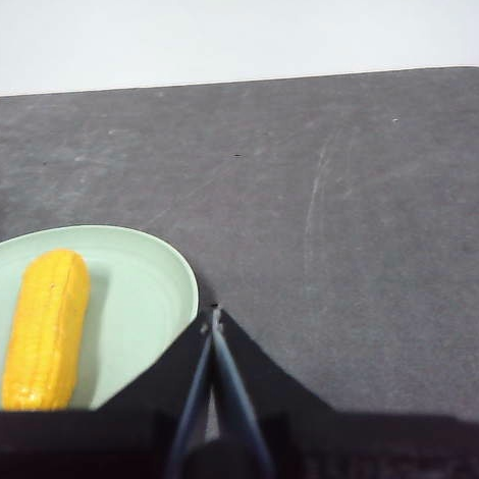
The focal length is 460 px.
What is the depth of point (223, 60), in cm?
74.1
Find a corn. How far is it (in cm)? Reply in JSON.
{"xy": [40, 372], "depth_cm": 23.2}
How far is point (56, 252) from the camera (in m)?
0.31
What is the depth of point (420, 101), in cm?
60.2
